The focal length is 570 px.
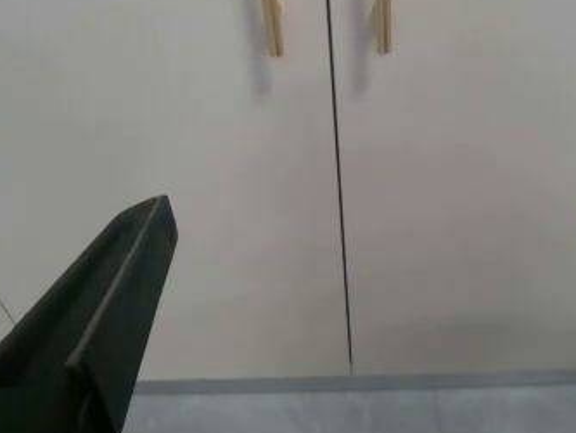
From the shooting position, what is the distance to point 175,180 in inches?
19.27

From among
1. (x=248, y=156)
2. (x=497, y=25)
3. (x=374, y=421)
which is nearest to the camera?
(x=497, y=25)

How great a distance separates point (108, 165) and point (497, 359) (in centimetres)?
46.3

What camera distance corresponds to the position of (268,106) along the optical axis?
436 millimetres

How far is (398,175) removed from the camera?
47.0 cm

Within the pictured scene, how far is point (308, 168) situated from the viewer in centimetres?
47.2

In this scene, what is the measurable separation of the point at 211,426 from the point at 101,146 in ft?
1.442

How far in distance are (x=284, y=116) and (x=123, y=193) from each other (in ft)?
0.530

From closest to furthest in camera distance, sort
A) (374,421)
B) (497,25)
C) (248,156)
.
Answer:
1. (497,25)
2. (248,156)
3. (374,421)

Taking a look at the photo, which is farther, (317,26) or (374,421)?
(374,421)

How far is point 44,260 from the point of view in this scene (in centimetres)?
56.5

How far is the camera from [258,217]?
20.08 inches

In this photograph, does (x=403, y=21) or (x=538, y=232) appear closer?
(x=403, y=21)

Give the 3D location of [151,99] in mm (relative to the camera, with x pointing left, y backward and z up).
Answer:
(102, -439, 88)

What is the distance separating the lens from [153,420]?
0.770 metres

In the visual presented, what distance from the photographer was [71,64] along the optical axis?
1.399ft

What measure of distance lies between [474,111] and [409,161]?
0.217 ft

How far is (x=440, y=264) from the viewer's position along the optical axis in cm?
53.5

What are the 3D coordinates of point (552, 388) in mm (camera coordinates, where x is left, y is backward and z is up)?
(-360, -734, -234)

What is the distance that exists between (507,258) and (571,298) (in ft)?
0.321

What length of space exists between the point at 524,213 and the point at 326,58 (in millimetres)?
229

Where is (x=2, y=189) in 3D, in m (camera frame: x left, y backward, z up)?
(0.244, -0.509, 0.023)

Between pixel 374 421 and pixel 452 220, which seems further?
pixel 374 421
